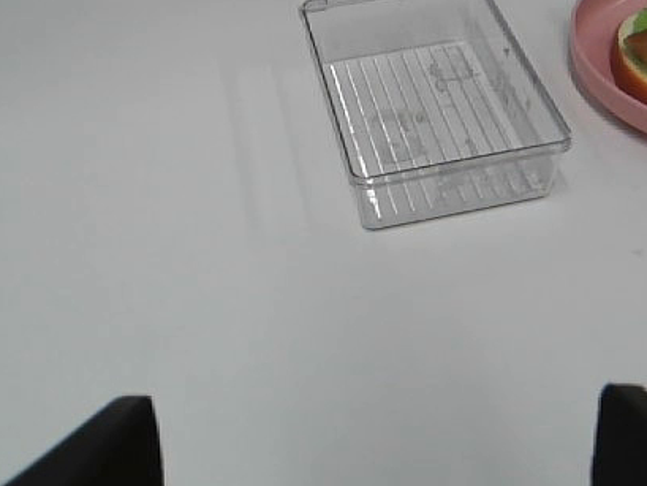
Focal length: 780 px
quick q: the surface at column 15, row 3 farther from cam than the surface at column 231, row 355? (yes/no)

yes

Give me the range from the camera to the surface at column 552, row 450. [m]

about 0.375 meters

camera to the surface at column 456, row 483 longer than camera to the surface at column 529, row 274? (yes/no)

no

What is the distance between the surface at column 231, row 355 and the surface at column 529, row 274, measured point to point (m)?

about 0.175 meters

